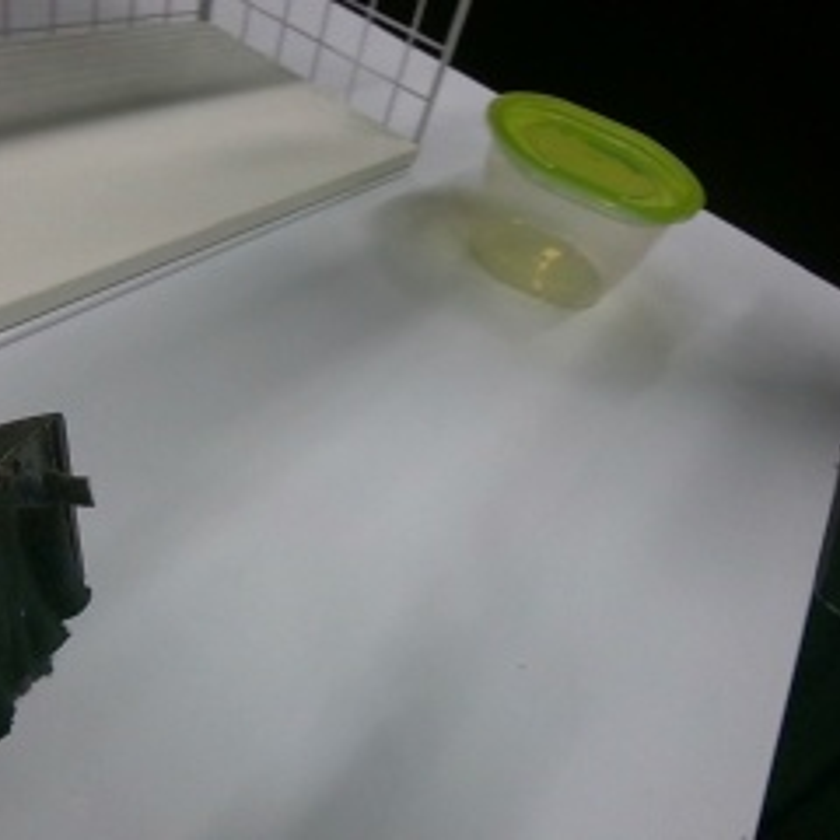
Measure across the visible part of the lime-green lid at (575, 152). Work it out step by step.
Physical span ≈ 10.0 cm
Edges: (486, 114), (699, 205)
Span in pixels = sqrt((699 - 486)^2 + (205 - 114)^2) = 232 px
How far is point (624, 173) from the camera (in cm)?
35.2
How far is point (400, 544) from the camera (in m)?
0.224
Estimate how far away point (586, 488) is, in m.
0.268
